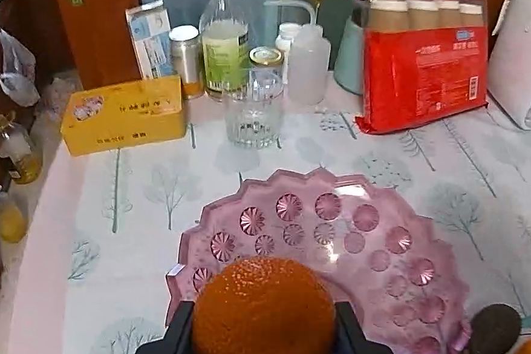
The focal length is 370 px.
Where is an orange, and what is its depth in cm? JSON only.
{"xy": [265, 314], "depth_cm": 9.6}
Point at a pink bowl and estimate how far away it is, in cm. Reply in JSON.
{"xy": [376, 255], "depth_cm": 38.8}
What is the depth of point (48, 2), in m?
1.47
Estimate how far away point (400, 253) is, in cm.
37.4
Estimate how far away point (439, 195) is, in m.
0.47
